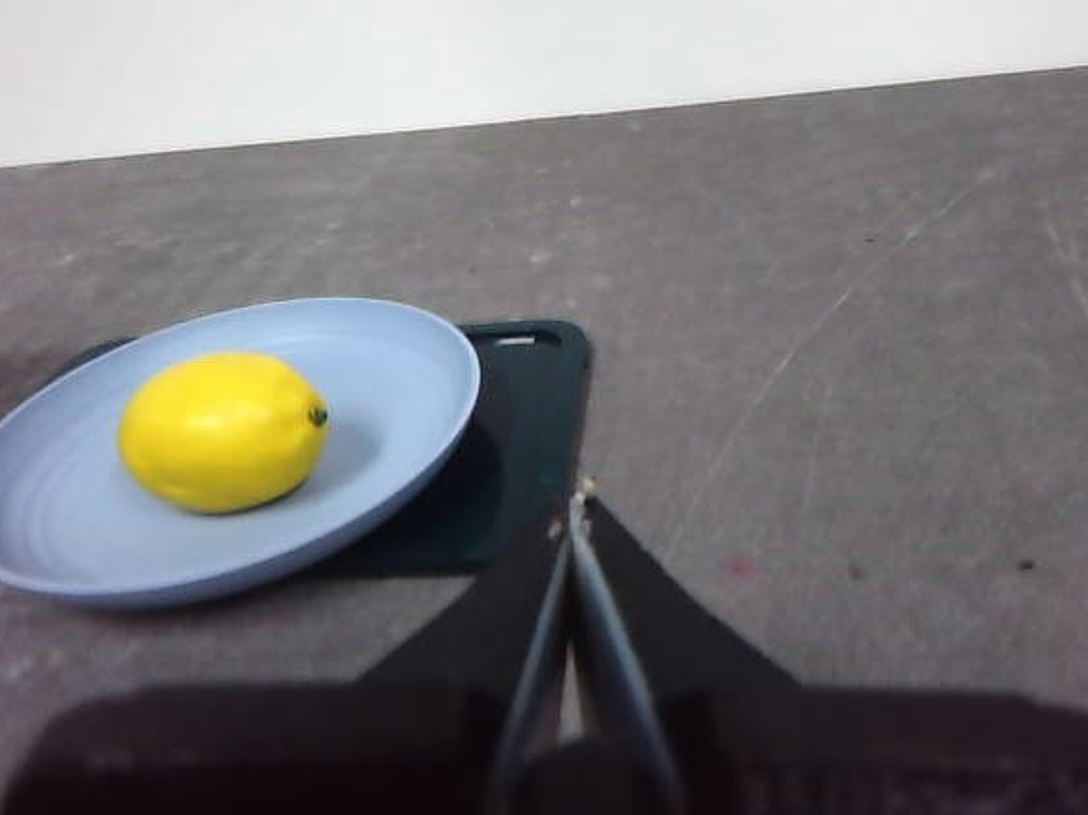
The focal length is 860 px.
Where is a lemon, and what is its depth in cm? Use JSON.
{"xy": [222, 431], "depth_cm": 30.6}
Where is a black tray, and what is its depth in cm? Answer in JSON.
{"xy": [527, 412], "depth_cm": 37.2}
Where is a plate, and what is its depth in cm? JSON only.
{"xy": [391, 383], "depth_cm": 38.8}
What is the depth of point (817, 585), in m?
0.28
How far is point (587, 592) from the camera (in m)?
0.11
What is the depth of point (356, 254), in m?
0.55
